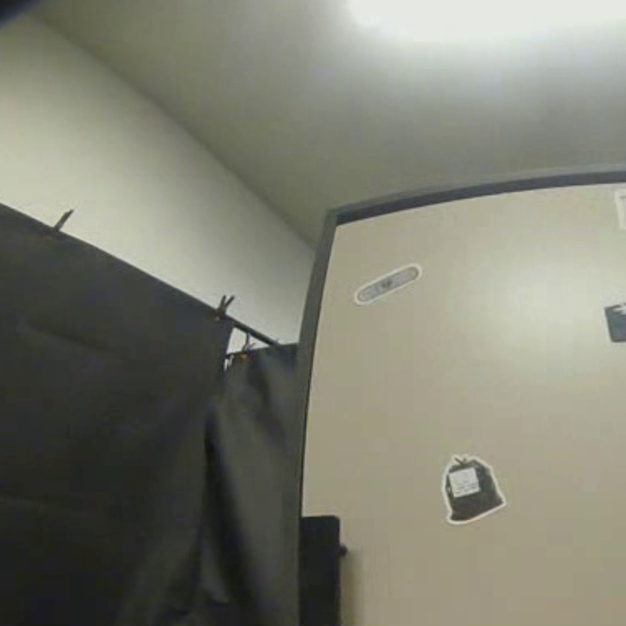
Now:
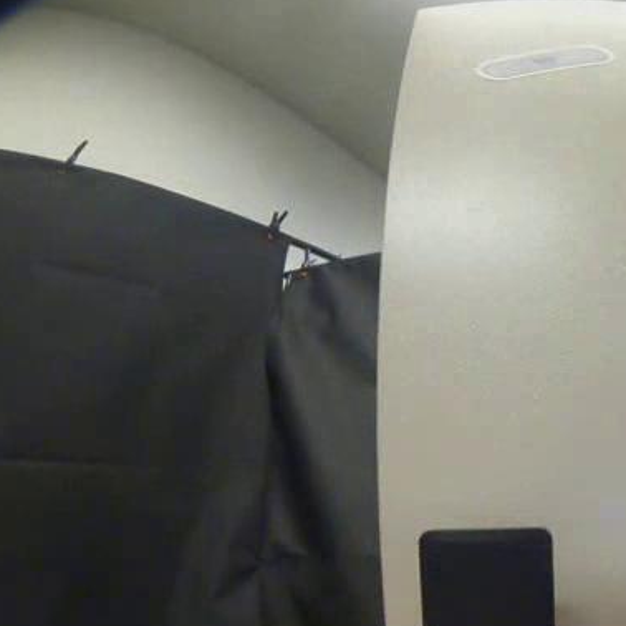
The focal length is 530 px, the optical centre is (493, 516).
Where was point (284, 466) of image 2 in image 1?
[215, 524]
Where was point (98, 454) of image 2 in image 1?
[64, 498]
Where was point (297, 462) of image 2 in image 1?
[226, 522]
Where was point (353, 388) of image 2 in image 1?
[277, 461]
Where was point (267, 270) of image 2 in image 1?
[212, 351]
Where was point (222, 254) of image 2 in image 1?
[176, 332]
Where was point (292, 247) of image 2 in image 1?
[235, 330]
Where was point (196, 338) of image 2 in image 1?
[150, 408]
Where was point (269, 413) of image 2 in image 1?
[205, 477]
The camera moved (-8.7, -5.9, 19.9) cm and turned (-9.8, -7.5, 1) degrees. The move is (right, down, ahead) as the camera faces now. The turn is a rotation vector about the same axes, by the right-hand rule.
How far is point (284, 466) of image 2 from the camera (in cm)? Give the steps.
In image 1: (215, 524)
Lens distortion: too large to triangulate
Depth: about 113.4 cm
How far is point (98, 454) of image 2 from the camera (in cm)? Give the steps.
In image 1: (64, 498)
Lens distortion: too large to triangulate
Depth: about 77.1 cm
